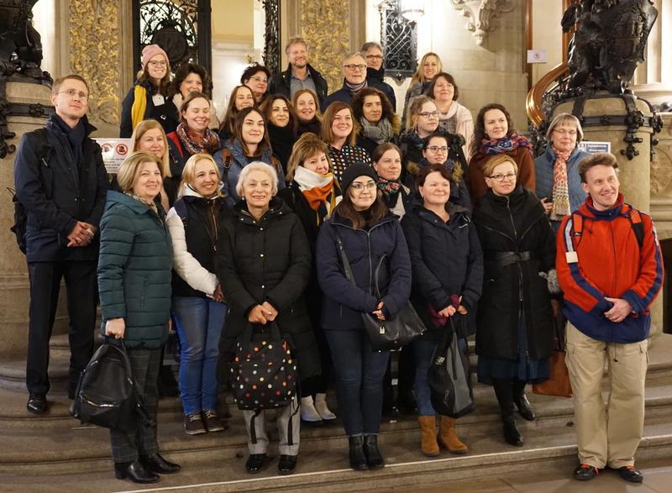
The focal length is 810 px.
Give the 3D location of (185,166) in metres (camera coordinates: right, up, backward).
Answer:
(-0.82, 0.43, -4.38)

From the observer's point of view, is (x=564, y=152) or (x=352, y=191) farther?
(x=564, y=152)

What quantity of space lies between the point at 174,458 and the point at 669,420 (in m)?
3.11

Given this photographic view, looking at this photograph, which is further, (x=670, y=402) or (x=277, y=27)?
(x=277, y=27)

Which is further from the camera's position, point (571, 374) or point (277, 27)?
point (277, 27)

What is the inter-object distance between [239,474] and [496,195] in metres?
2.07

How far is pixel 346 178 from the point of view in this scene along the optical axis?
422cm

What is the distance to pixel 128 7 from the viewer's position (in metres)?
9.30

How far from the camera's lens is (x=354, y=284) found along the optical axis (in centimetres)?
407

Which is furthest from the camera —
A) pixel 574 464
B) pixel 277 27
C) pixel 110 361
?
pixel 277 27

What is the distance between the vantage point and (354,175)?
4.19m

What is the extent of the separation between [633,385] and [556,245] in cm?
84

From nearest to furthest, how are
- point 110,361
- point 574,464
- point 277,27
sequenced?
point 110,361 < point 574,464 < point 277,27

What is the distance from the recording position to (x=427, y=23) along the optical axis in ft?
33.4

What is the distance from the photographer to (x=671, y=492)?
416 centimetres

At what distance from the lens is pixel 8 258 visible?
572 cm

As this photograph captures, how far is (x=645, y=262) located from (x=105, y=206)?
281cm

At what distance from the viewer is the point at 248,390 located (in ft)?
12.8

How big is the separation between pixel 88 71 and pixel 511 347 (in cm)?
640

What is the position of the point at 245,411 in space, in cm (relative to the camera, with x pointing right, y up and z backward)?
(-47, -85, -418)

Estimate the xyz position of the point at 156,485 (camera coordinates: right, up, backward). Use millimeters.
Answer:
(-873, -1165, -3939)

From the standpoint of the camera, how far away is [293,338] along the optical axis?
13.5ft

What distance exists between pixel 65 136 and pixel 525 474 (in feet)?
10.3
